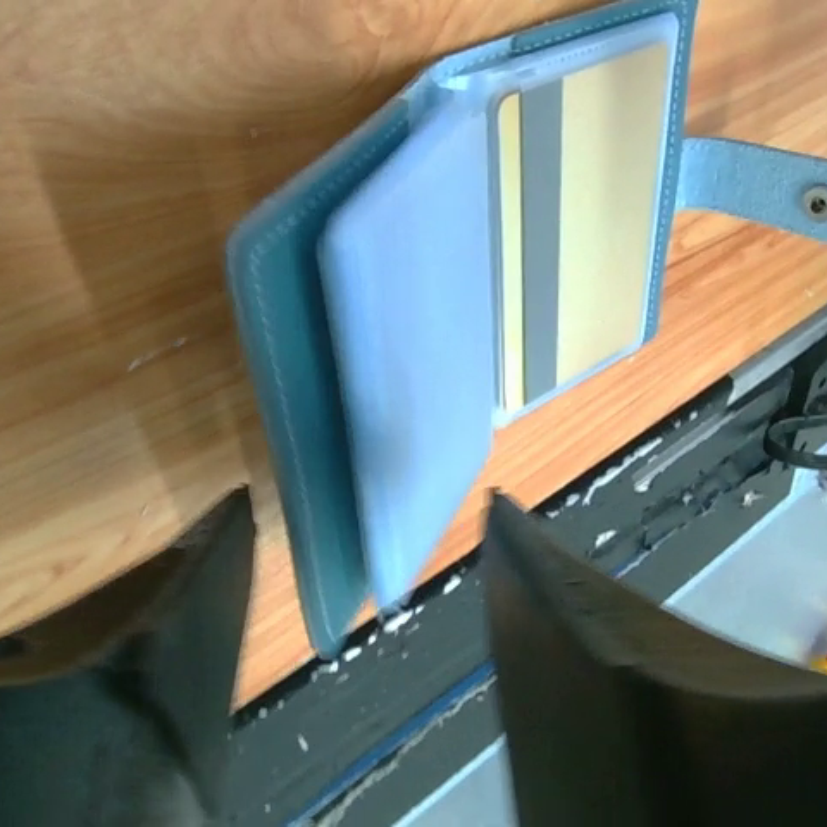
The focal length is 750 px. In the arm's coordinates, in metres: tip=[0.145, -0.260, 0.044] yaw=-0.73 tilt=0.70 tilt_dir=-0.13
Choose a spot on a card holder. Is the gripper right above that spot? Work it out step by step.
Card holder: pixel (447, 262)
Where the gripper would land: (370, 508)
Offset right in the picture ≈ 0.022 m
Offset up in the picture ≈ 0.046 m
Picture right, in the arm's axes = (cos(yaw), sin(yaw)) = (cos(-0.73), sin(-0.73)) = (0.745, -0.667)
Picture up, in the arm's axes = (-sin(yaw), cos(yaw)) = (0.667, 0.745)
Move = offset right * picture right + offset up * picture up = 0.022 * (0.745, -0.667) + 0.046 * (0.667, 0.745) = (0.047, 0.020) m
New position = tip + move = (0.145, -0.260) + (0.047, 0.020) = (0.192, -0.240) m
Distance to move = sqrt(0.047^2 + 0.020^2) = 0.051 m
Lined up (within 0.02 m)? 0.051 >= 0.02, so no
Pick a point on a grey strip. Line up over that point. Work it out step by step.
Grey strip: pixel (538, 99)
Where the gripper would land: (370, 508)
Offset right in the picture ≈ 0.059 m
Offset up in the picture ≈ 0.072 m
Picture right, in the arm's axes = (cos(yaw), sin(yaw)) = (cos(-0.73), sin(-0.73)) = (0.745, -0.667)
Picture up, in the arm's axes = (-sin(yaw), cos(yaw)) = (0.667, 0.745)
Move = offset right * picture right + offset up * picture up = 0.059 * (0.745, -0.667) + 0.072 * (0.667, 0.745) = (0.092, 0.014) m
New position = tip + move = (0.145, -0.260) + (0.092, 0.014) = (0.237, -0.246) m
Distance to move = sqrt(0.092^2 + 0.014^2) = 0.093 m
Already lined up (within 0.02 m)? 0.093 >= 0.02, so no
